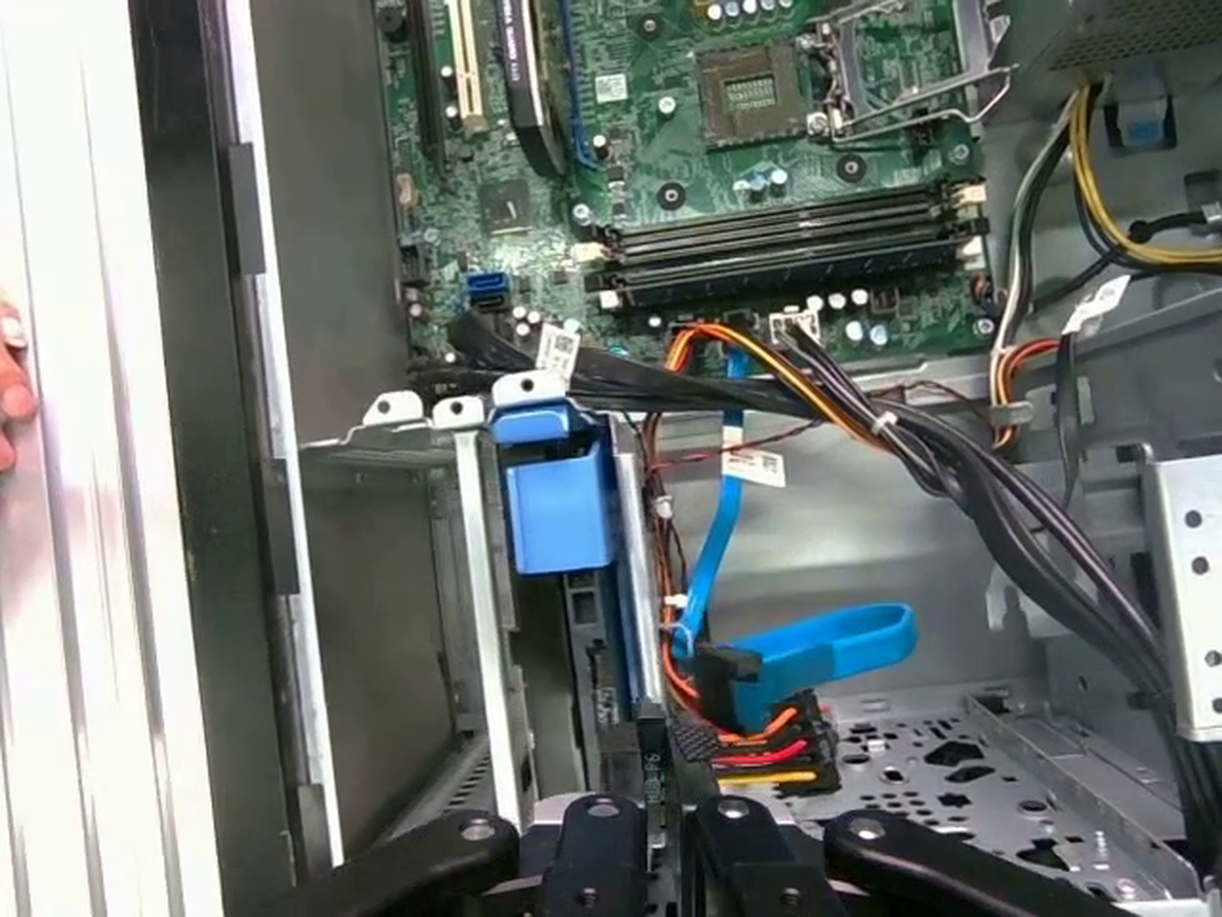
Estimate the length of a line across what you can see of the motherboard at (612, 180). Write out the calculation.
True size ≈ 24.6 cm
Edges: (394, 183), (976, 176)
Size in the image = √((976 − 394)² + (183 − 176)²) = 582 px
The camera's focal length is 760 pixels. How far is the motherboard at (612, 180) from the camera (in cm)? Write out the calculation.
Depth = focal length × true size / size in the image = 760 × 24.6 / 582 = 32.1 cm
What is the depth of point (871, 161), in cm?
31.3
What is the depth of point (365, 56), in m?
0.318
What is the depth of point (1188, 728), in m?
0.163
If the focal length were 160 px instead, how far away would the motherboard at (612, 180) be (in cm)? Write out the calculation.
Depth = focal length × true size / size in the image = 160 × 24.6 / 582 = 6.8 cm
